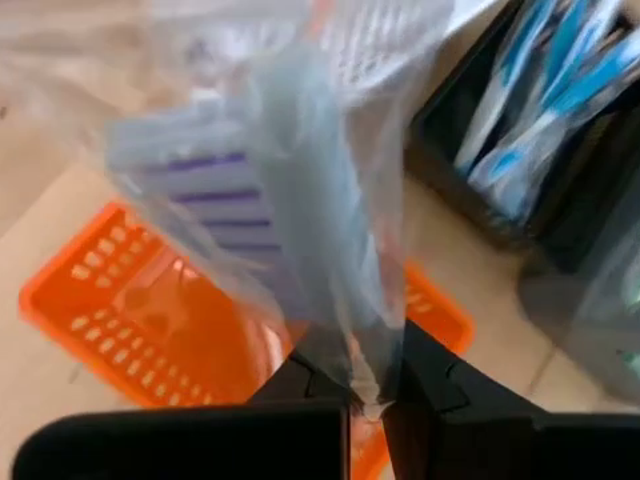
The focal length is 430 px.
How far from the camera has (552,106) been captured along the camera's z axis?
0.785 feet

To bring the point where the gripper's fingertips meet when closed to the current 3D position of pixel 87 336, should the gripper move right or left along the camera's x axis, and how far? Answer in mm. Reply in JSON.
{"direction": "left", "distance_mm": 100}

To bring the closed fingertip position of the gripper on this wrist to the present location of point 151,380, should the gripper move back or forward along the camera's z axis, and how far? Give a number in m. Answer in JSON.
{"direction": "forward", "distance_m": 0.066}

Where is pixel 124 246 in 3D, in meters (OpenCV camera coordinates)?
(-0.085, 0.003, 0.188)

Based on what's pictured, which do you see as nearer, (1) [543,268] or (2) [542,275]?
(1) [543,268]

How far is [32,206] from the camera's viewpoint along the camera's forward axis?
20.7cm

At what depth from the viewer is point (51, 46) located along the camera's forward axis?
0.215 metres

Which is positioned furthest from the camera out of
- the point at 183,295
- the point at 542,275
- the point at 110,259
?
the point at 542,275

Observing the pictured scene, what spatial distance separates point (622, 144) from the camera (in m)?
0.251

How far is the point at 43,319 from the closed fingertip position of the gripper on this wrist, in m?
0.118

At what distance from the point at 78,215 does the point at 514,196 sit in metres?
0.227

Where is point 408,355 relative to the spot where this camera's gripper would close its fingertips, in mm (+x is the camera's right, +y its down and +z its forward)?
(6, 0, -32)

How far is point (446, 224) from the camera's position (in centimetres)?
26.0

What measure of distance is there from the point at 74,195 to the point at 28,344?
73 millimetres

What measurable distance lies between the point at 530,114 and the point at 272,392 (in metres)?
0.236

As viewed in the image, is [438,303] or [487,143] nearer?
[438,303]

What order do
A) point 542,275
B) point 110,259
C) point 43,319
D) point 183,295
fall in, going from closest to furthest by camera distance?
point 43,319 → point 110,259 → point 183,295 → point 542,275

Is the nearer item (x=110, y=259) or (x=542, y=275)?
(x=110, y=259)

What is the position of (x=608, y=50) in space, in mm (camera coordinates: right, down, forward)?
(162, -106, 240)

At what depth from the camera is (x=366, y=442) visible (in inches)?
7.27

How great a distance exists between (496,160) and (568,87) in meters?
0.068

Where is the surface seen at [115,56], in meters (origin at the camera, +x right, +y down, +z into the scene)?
(-0.103, -0.093, 0.218)

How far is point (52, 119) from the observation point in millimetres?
214

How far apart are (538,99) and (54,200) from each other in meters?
0.263

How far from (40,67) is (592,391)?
367mm

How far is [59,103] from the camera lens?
21.4 centimetres

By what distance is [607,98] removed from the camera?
23.8 cm
